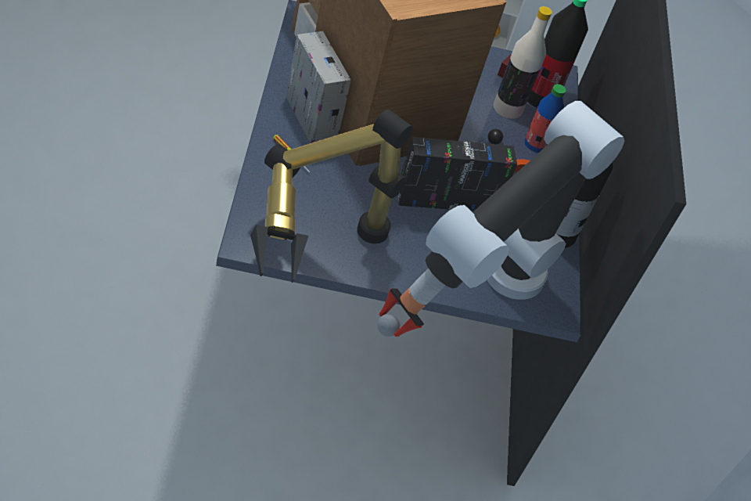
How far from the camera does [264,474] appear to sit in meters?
2.642

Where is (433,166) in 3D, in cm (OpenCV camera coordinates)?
(12.4, -17.9, 231.8)

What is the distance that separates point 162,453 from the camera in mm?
2625

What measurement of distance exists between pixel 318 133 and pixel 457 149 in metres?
0.332

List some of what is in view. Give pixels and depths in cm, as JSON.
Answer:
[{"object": "box", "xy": [454, 173], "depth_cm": 234.0}]

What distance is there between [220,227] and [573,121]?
1.364m

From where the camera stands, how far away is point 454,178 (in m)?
2.353

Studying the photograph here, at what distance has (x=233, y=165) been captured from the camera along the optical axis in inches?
128.67

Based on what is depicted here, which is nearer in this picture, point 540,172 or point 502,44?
point 540,172

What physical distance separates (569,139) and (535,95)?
700 millimetres

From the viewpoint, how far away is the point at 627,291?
2.139m

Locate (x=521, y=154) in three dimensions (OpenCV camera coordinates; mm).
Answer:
(347, -228, 2591)

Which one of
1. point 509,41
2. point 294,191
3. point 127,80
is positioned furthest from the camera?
point 509,41

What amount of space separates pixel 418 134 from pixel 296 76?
1.012ft

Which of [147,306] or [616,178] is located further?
[147,306]

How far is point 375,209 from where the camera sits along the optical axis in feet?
7.421

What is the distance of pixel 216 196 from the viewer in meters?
3.178

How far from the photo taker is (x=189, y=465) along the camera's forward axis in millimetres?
2619
